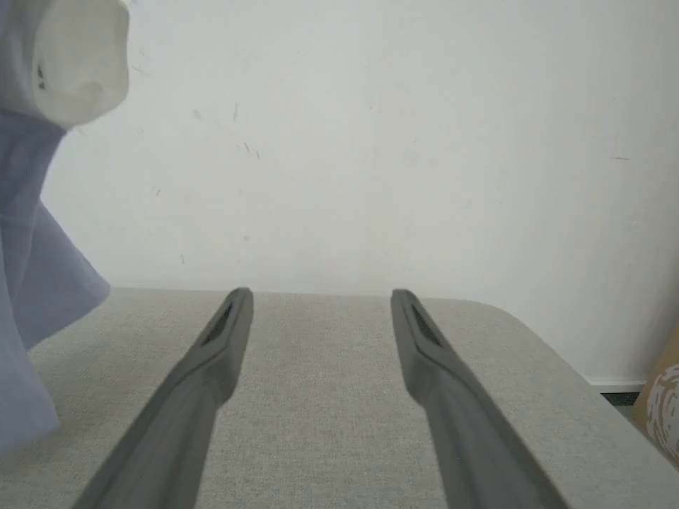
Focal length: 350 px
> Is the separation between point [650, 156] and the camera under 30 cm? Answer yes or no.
no
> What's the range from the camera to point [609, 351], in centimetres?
approx. 78.0 cm
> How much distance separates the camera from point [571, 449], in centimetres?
approx. 30.2 cm
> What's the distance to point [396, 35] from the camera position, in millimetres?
approx. 538 mm
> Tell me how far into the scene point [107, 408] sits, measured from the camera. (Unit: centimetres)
approx. 28.0 cm
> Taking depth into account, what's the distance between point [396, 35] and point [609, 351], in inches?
approx. 31.1 in
